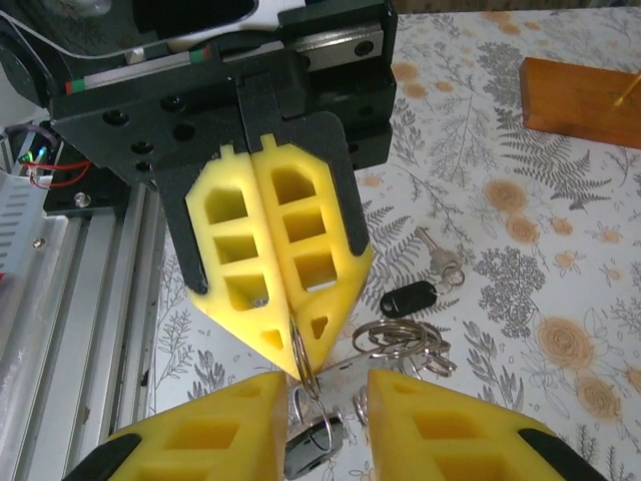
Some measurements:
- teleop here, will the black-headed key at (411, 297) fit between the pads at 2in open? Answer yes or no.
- yes
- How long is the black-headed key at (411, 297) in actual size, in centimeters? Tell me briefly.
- From one end to the other, the black-headed key at (411, 297) is roughly 4.7cm.
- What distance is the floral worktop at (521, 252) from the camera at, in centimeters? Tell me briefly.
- Seen from the camera, the floral worktop at (521, 252) lies at a depth of 34.4cm.
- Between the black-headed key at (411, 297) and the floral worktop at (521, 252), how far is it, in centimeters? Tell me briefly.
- The Euclidean distance from the floral worktop at (521, 252) to the black-headed key at (411, 297) measures 11.6cm.
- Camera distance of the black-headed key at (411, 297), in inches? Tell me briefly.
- The black-headed key at (411, 297) lies at roughly 12.2in from the camera.
